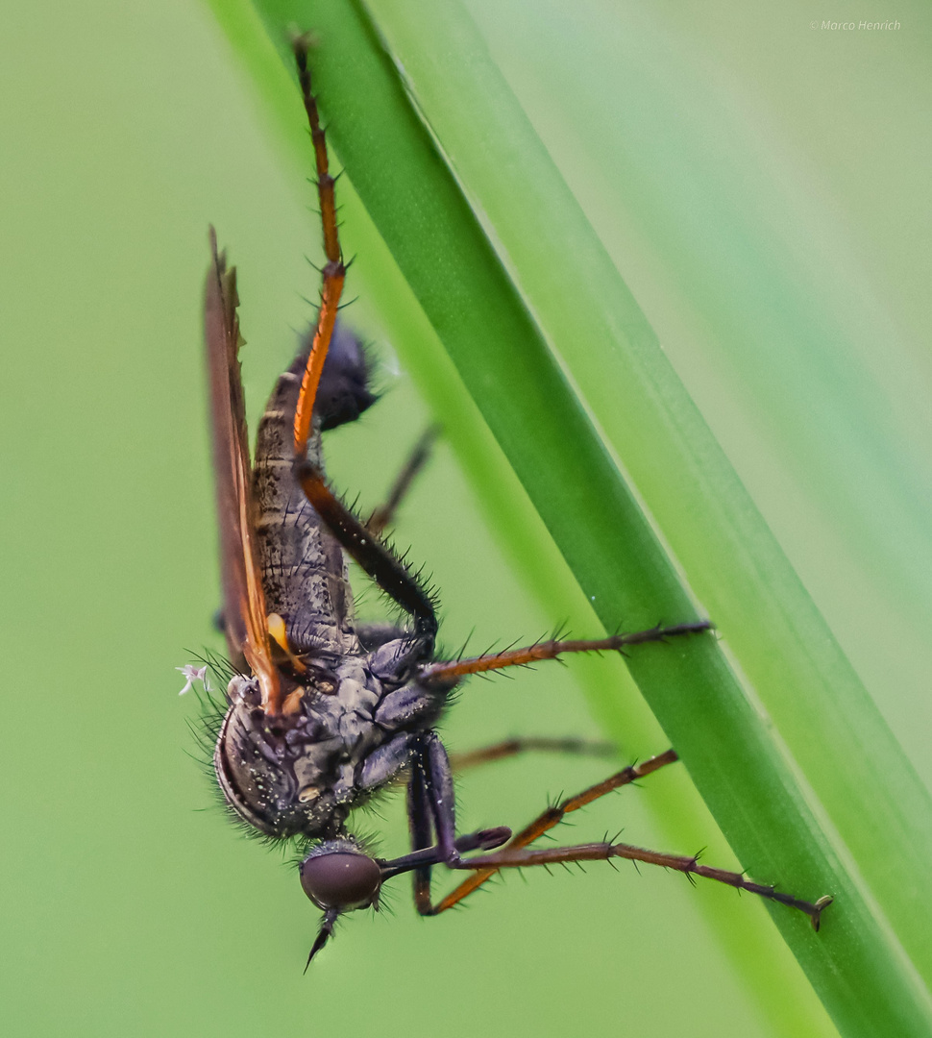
Straight-line distance, the surface at (838, 588) to the robber fly at (336, 669): 1 cm.
The robber fly at (336, 669) has a depth from the camera of 3 cm.
Relative to the camera, the surface at (671, 516) sits at a depth of 2 cm.
The surface at (838, 588) appears at a camera distance of 2 cm.
The camera is separated from the surface at (813, 431) by 2 cm.
